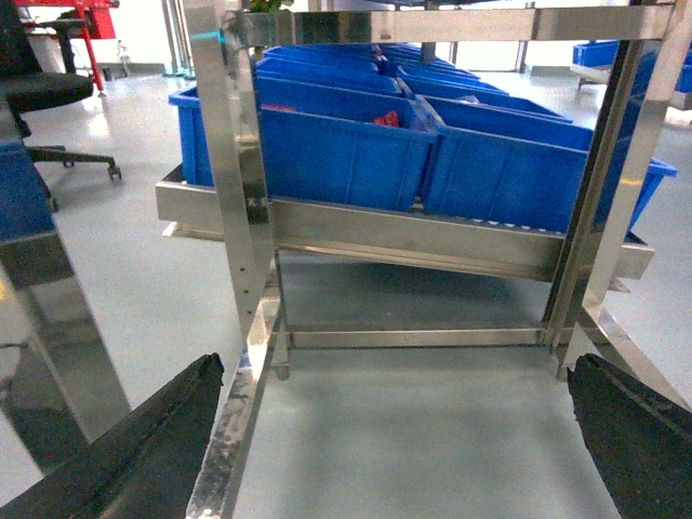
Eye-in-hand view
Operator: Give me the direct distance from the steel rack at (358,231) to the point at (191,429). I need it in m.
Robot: around 0.755 metres
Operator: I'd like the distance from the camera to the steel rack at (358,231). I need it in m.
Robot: around 0.834 metres
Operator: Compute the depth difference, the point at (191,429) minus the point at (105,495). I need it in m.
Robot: around 0.023 metres
